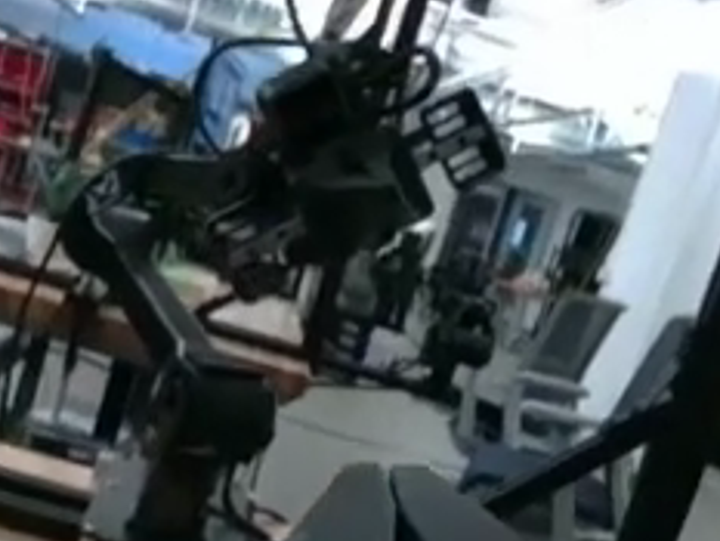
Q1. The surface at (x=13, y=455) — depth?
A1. 84.9 cm, roughly.

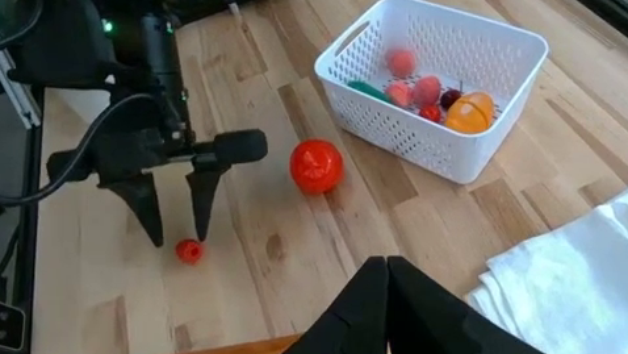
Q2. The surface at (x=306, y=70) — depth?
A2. 57.4 cm, roughly.

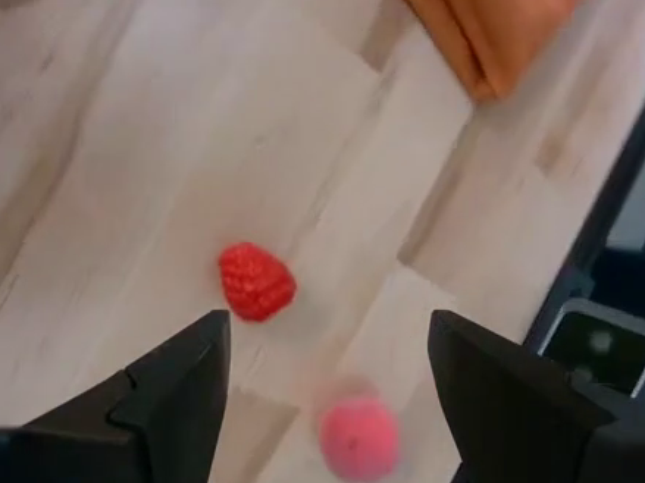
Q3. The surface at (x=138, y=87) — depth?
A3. 14.0 cm, roughly.

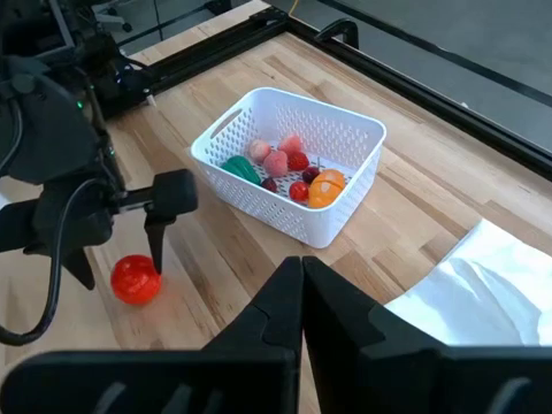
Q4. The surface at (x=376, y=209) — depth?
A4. 45.4 cm, roughly.

